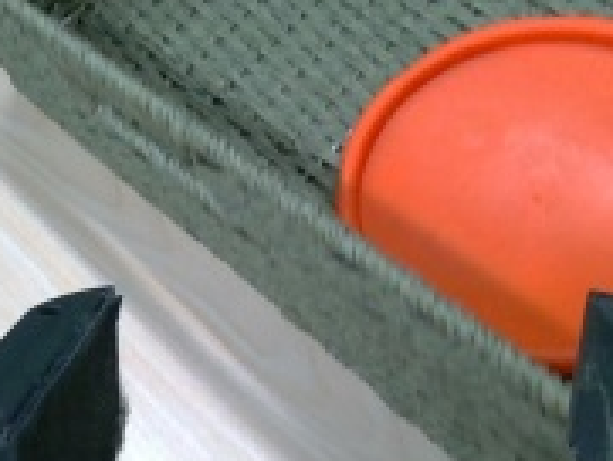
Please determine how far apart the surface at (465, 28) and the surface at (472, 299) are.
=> 14.7 centimetres.
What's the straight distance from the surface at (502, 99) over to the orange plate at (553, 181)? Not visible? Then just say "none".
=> 4.2 centimetres.
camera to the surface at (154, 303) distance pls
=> 31.8 centimetres.
